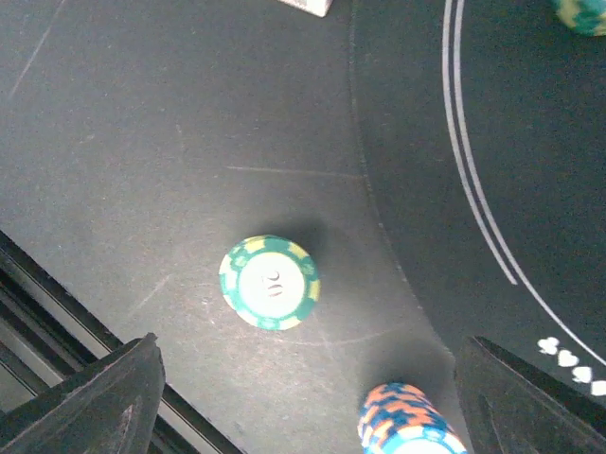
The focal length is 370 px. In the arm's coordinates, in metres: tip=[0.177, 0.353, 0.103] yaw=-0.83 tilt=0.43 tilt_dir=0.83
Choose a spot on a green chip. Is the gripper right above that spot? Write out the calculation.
Green chip: pixel (268, 274)
Going straight down, the gripper lands at: (315, 301)
Error right in the picture ≈ -0.020 m
Error up in the picture ≈ 0.010 m
Picture right, in the arm's axes = (cos(yaw), sin(yaw)) = (cos(-0.83), sin(-0.83)) = (0.675, -0.738)
Picture up, in the arm's axes = (-sin(yaw), cos(yaw)) = (0.738, 0.675)
Move = error right × picture right + error up × picture up = -0.020 × (0.675, -0.738) + 0.010 × (0.738, 0.675) = (-0.006, 0.022) m
Target = tip + move = (0.177, 0.353) + (-0.006, 0.022) = (0.171, 0.375) m
Length of the move = √((-0.006)² + 0.022²) = 0.023 m
Lined up (within 0.02 m)? 0.023 ≥ 0.02, so no
